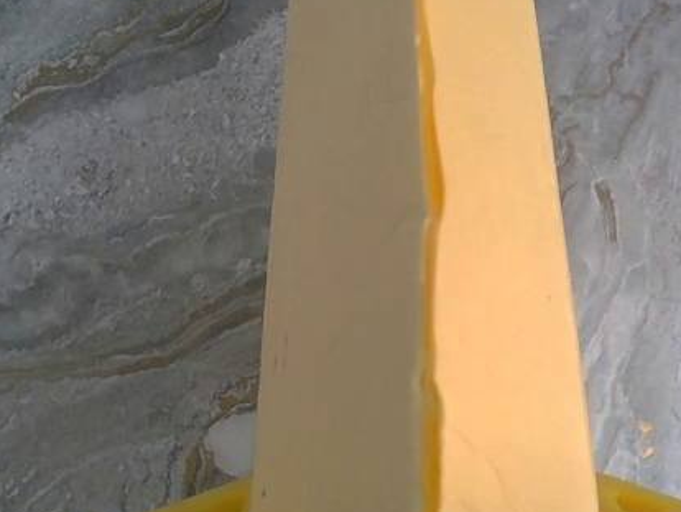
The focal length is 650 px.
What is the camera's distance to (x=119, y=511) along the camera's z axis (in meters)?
0.19

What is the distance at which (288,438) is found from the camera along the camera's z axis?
7.4 centimetres

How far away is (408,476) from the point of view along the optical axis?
6.3 cm

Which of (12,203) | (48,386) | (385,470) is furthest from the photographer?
(12,203)

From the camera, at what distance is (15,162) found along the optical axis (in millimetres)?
240

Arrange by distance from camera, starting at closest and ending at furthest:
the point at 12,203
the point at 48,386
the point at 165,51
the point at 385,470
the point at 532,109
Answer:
the point at 385,470 → the point at 532,109 → the point at 48,386 → the point at 12,203 → the point at 165,51

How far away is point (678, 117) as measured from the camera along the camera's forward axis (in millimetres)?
239

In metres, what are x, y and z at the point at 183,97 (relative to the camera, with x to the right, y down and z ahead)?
(-0.058, -0.058, 0.249)

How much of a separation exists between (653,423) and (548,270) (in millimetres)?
149

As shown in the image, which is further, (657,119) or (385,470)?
(657,119)

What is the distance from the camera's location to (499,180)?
78 millimetres

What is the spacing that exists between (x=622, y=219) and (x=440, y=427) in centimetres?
18.5

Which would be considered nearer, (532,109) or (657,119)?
(532,109)

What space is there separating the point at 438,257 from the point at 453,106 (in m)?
0.02

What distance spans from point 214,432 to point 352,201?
14.1 cm

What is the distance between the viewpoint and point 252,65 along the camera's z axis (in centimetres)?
25.4

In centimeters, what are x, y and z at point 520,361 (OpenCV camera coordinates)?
(2.0, 1.2, 7.1)

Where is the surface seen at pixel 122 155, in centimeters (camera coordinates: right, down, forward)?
(-7.7, -3.5, 24.0)

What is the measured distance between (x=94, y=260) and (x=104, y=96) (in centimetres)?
6.6

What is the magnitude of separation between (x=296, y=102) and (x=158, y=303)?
0.457 feet

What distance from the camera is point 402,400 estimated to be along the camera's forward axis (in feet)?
0.22

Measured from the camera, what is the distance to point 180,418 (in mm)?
202
